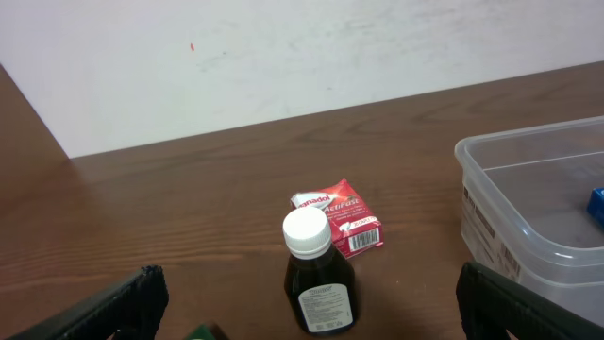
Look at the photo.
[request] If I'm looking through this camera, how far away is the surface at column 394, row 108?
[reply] It's about 22.4 inches away.
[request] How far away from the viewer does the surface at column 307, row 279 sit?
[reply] It's roughly 8.1 inches from the lens.
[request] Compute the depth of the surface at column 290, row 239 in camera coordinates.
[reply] Depth: 7.6 inches.
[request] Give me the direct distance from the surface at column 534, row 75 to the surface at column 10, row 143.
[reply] Around 39.1 inches, point to point.
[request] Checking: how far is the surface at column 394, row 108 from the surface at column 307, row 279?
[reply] I get 17.3 inches.
